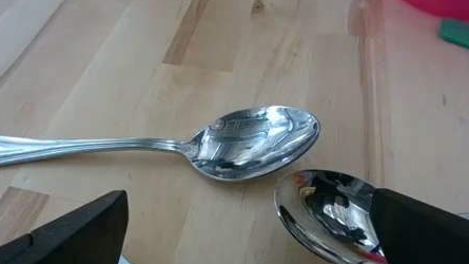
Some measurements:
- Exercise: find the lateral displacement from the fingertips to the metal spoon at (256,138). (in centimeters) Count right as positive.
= 0.6
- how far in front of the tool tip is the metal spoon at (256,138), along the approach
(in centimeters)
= 4.7
